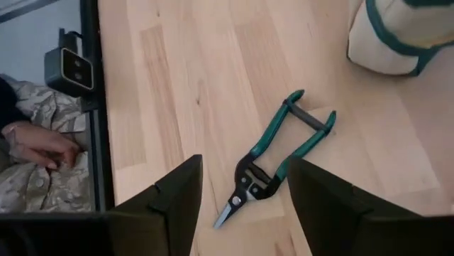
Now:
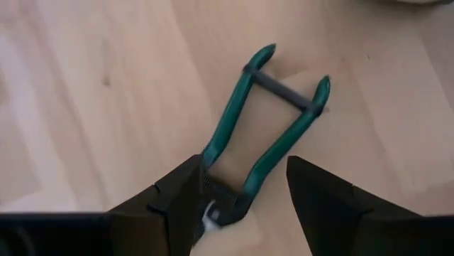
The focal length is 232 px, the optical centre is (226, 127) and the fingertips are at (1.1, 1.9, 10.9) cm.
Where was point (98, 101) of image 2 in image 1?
[191, 113]
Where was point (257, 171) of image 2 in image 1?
[284, 166]
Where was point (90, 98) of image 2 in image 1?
[186, 111]
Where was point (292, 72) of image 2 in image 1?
[314, 107]
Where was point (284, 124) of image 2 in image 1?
[304, 138]
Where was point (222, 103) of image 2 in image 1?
[267, 122]
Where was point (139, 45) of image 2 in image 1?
[221, 83]
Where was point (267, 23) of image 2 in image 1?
[300, 76]
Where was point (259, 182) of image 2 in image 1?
[285, 173]
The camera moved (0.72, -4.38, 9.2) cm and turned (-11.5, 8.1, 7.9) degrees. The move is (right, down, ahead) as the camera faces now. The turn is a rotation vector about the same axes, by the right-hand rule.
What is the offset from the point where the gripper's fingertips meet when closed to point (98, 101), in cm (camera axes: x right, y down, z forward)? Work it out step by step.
Match in image 1: (191, 113)
Lens distortion: small
Corrected for the turn = (191, 113) rotated by (11.5, -8.1, -7.9) degrees = (150, 72)
Disparity in x = 150 - 98 = 52 px
Pixels from centre = 150 - 226 = -76 px
Depth = (focal length * move right - pixels from centre * move ahead) / disparity = (232 * 0.72 - (-76) * 9.2) / 52 = (167.04 - (-699.2)) / 52 = 866.24 / 52 = 16.7 cm
Right of the camera = (x - centre x) * depth / focal length = (98 - 226) * 16.7 / 232 = -9.2 cm
Down from the camera = (y - centre y) * depth / focal length = (101 - 127) * 16.7 / 232 = -1.9 cm
Offset = (right, down, depth) - fingertips = (-9.2, -1.9, 16.7) - (1.1, 1.9, 10.9) = (-10.3, -3.8, 5.8) cm
Between the fingers? no
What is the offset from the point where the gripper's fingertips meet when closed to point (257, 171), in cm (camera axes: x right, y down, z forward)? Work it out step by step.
Match in image 1: (284, 166)
Lens distortion: small
Corrected for the turn = (284, 166) rotated by (11.5, -8.1, -7.9) degrees = (251, 113)
Disparity in y = 113 - 171 = -58 px
Pixels from centre = 113 - 127 = -14 px
Depth = (focal length * move down - pixels from centre * move ahead) / disparity = (232 * (-4.38) - (-14) * 9.2) / (-58) = (-1016.16 - (-128.8)) / (-58) = -887.36 / (-58) = 15.3 cm
Right of the camera = (x - centre x) * depth / focal length = (257 - 226) * 15.3 / 232 = 2.0 cm
Down from the camera = (y - centre y) * depth / focal length = (171 - 127) * 15.3 / 232 = 2.9 cm
Offset = (right, down, depth) - fingertips = (2.0, 2.9, 15.3) - (1.1, 1.9, 10.9) = (0.9, 1.0, 4.4) cm
Between the fingers? no
